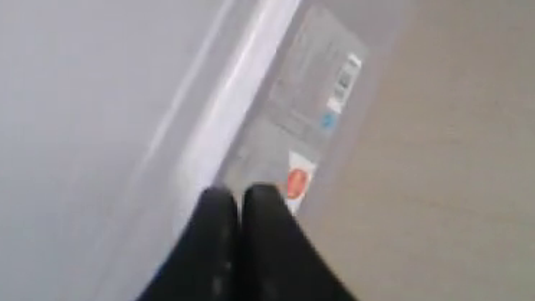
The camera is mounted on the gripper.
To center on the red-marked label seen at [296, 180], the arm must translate right.
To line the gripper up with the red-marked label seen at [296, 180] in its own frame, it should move 0.7 in right and 1.1 in down.
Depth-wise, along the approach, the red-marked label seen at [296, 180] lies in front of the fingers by 2.6 in.
